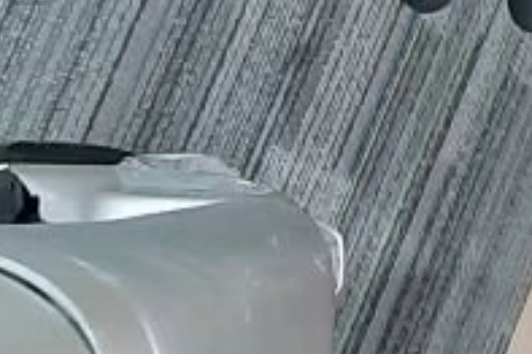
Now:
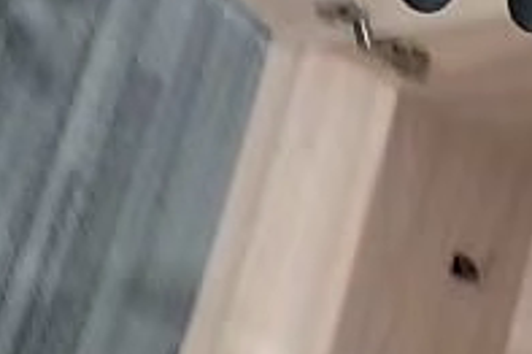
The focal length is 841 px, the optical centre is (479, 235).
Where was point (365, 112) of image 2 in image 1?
out of view
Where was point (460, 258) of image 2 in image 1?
out of view
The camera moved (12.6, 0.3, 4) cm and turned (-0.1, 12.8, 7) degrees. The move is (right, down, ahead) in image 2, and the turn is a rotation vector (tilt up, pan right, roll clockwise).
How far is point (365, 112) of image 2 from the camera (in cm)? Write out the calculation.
Same point in image 1: out of view, so can't triangulate
Depth: about 76.3 cm
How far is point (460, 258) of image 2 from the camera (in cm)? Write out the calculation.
Same point in image 1: out of view, so can't triangulate
Depth: about 86.0 cm
